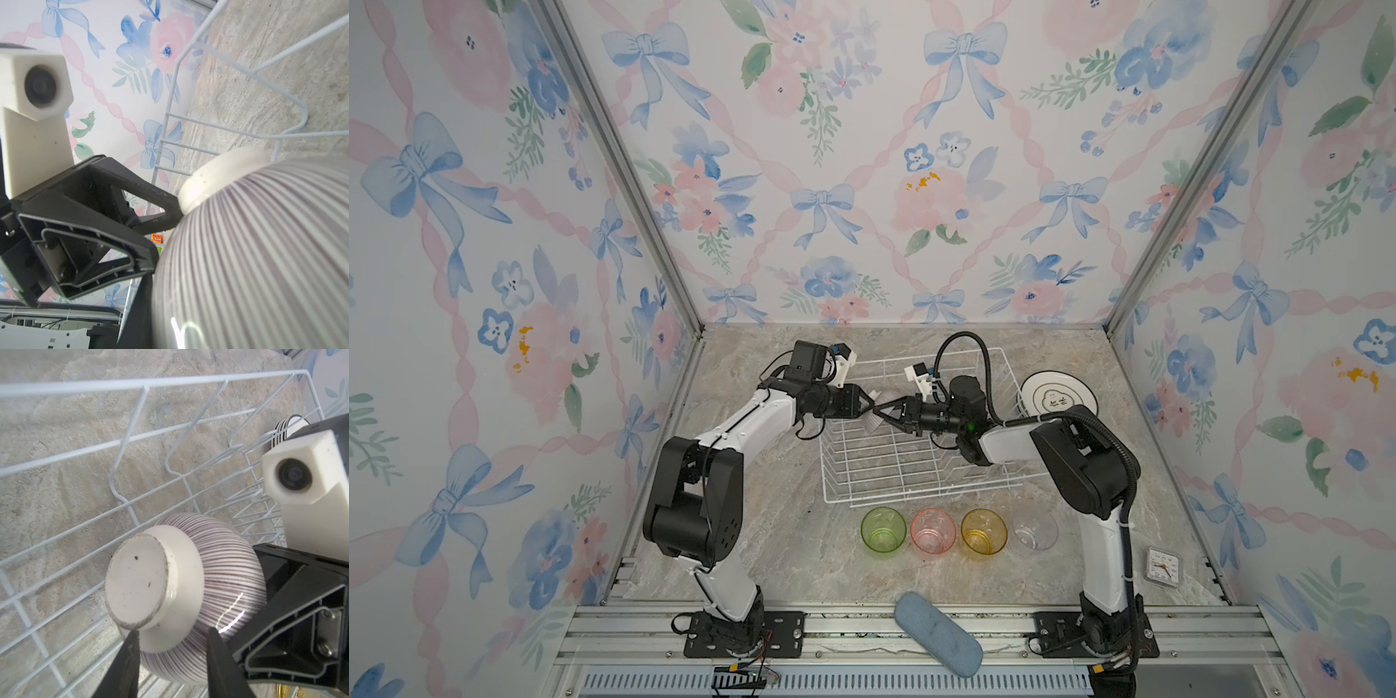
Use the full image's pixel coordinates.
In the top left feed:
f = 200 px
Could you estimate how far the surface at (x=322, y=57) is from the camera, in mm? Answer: I'd estimate 179 mm.
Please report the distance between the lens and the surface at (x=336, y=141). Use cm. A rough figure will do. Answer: Maybe 15 cm.
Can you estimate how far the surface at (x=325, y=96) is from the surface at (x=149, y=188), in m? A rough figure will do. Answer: The distance is about 0.16 m.
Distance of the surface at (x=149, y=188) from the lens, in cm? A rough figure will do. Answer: It's about 13 cm away.
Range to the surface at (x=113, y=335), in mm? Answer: Somewhere near 391 mm.
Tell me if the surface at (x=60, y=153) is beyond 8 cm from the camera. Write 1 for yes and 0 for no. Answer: 1
